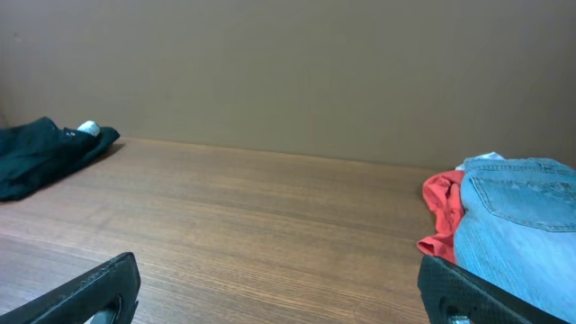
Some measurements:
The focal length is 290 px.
(1) What's the left-right separation from the fingertips to the red garment at pixel (441, 190)?
Solution: 24.6 centimeters to the right.
(2) With respect to the gripper, is the denim at pixel (515, 238) located on the left or on the right?
Solution: Right.
(3) please estimate depth for the red garment at pixel (441, 190)
Solution: Approx. 46.2 centimeters.
(4) With 46 centimeters more along my pointing direction, would I still be short of the denim at pixel (515, 238)? (Y/N)
Solution: N.
